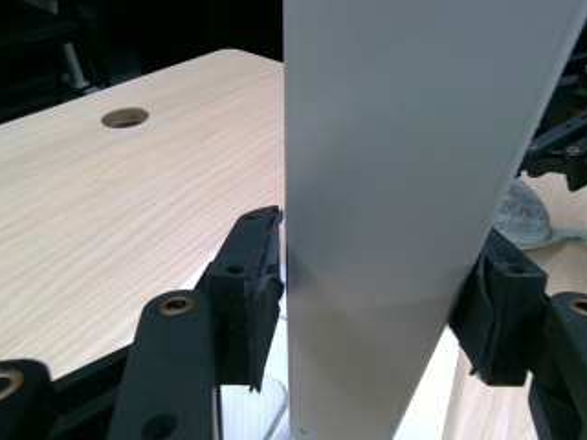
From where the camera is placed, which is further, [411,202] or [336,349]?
[336,349]

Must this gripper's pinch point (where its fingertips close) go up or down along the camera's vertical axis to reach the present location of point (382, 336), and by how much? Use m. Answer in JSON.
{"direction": "down", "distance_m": 0.020}

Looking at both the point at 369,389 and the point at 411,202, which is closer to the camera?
the point at 411,202

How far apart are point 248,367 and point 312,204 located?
0.033m

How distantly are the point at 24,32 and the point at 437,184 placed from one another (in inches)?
64.25

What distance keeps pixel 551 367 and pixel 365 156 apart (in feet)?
0.158

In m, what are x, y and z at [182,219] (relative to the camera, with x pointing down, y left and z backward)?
(-0.001, 0.089, -0.330)

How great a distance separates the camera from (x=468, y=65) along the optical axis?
0.053m

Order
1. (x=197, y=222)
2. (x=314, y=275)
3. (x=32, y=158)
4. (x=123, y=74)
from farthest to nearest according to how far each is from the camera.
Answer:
(x=123, y=74) > (x=32, y=158) > (x=197, y=222) > (x=314, y=275)

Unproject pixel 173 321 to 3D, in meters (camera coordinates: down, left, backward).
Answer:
(0.016, 0.019, -0.064)

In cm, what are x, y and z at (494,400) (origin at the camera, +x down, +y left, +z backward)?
(10.1, -11.3, -21.4)

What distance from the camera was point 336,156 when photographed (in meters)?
0.068

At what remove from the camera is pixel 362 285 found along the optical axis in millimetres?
85

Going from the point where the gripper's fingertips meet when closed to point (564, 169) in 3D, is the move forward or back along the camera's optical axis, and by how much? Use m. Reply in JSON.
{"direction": "forward", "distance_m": 0.106}

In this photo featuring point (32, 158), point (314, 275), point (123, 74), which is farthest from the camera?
point (123, 74)

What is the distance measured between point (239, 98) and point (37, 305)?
324mm

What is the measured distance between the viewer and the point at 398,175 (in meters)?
0.066

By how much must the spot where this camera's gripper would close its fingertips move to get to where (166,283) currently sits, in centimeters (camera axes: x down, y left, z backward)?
(3.6, 10.5, -16.6)

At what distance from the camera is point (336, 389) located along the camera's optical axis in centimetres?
11.4

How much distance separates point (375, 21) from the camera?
0.176 ft

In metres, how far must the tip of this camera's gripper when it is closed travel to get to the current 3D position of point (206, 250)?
0.208

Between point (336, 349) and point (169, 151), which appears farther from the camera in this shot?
point (169, 151)

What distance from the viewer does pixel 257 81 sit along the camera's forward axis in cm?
53.7

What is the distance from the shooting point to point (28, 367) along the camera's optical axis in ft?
0.190

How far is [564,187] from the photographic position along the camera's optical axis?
1.180 ft

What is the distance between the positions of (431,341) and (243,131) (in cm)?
38.1
